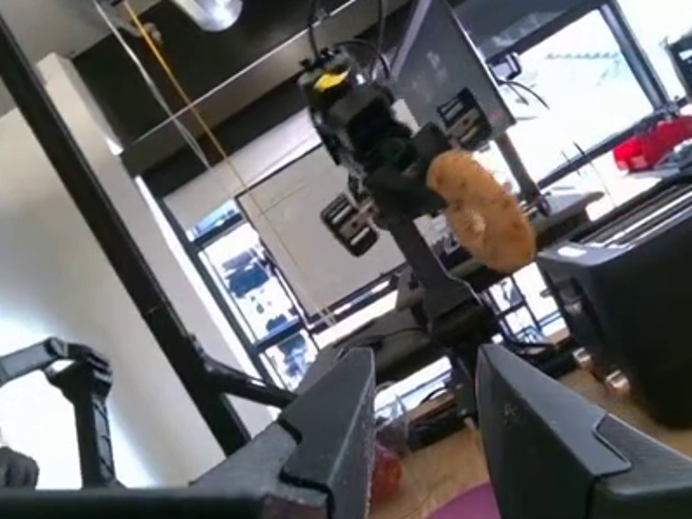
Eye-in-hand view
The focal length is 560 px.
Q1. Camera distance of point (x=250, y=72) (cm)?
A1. Around 369 cm.

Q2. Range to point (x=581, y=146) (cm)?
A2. Around 353 cm.

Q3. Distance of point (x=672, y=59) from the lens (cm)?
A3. Around 215 cm.

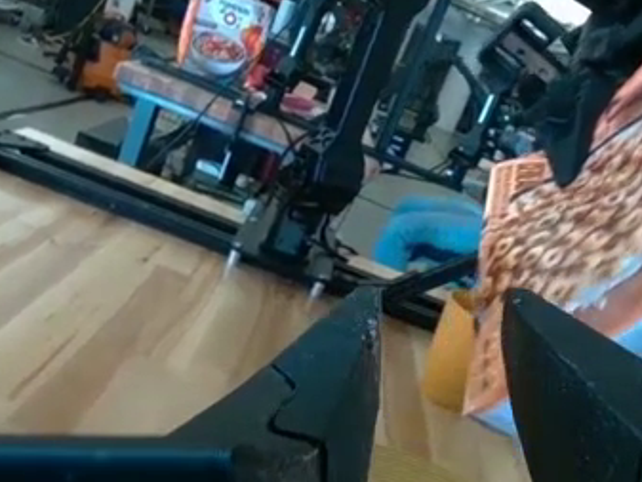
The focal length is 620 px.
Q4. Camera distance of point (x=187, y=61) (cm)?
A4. Around 198 cm.

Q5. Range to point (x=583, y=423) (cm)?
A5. Around 7 cm.

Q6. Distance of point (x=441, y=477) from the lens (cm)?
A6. Around 50 cm.

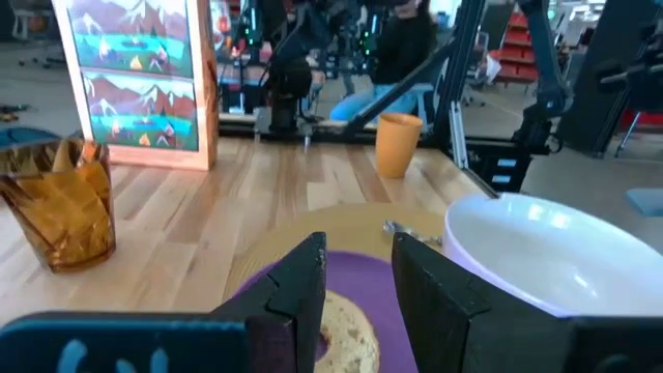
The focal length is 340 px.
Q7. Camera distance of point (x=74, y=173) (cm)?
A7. Around 29 cm.

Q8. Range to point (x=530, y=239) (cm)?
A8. Around 36 cm.

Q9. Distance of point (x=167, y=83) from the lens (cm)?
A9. Around 50 cm.

